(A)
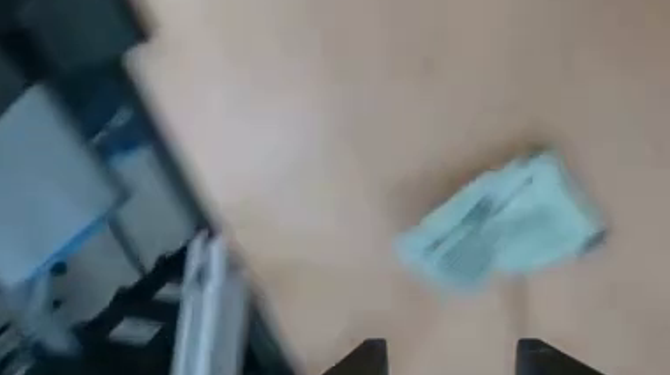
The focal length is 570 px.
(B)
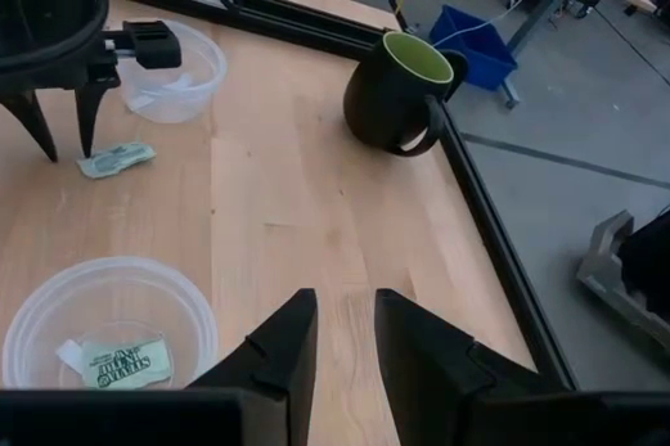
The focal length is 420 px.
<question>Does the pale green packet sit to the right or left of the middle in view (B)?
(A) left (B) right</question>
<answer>A</answer>
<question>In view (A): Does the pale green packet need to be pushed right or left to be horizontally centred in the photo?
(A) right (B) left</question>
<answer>B</answer>
